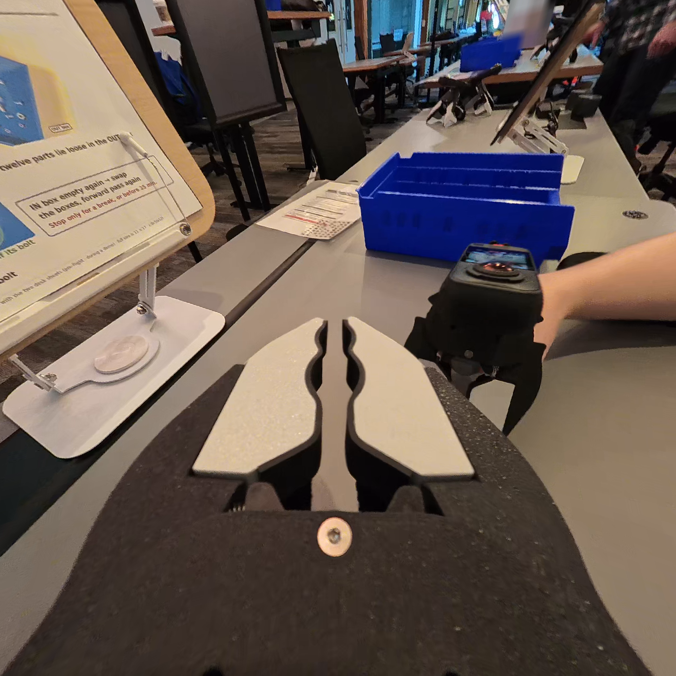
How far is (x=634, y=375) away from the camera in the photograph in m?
0.286

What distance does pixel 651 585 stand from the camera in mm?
181

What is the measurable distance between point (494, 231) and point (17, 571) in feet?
1.941

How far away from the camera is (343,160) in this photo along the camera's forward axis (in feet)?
3.911

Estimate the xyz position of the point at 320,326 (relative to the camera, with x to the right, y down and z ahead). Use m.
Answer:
(-0.007, -0.005, 0.118)

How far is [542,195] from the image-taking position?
49.7 cm

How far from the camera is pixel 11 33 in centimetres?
20.9

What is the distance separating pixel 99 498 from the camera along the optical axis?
0.248 meters

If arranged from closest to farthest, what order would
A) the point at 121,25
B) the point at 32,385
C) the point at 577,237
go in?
the point at 32,385, the point at 577,237, the point at 121,25

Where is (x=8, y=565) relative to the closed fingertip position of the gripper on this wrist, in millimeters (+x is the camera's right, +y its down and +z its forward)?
(-254, 184, 75)

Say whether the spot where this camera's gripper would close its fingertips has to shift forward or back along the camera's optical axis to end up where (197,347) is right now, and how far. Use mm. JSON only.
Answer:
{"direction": "forward", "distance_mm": 220}

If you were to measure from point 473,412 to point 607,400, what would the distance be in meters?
0.292

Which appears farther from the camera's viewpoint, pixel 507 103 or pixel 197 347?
pixel 507 103

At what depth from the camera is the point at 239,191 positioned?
189.0 cm

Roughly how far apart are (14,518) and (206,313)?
27.0 centimetres

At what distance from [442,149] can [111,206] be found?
1.078 meters

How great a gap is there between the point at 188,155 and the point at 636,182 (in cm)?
95.6

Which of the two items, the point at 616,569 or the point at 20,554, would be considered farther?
the point at 20,554

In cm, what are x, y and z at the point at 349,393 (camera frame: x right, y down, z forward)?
(1.2, 5.9, 30.0)

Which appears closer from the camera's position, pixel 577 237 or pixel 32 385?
pixel 32 385

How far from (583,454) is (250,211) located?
2817mm

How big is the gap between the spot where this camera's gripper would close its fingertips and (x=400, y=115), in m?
5.921

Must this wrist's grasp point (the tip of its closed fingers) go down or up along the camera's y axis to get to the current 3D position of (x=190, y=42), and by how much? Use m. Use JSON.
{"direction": "up", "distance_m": 0.636}

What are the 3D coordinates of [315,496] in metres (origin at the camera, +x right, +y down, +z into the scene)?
(-0.018, 0.131, 0.234)

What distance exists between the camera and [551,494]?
22.1cm

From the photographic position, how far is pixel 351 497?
232 millimetres

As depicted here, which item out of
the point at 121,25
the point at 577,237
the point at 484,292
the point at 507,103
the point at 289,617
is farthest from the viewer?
the point at 507,103
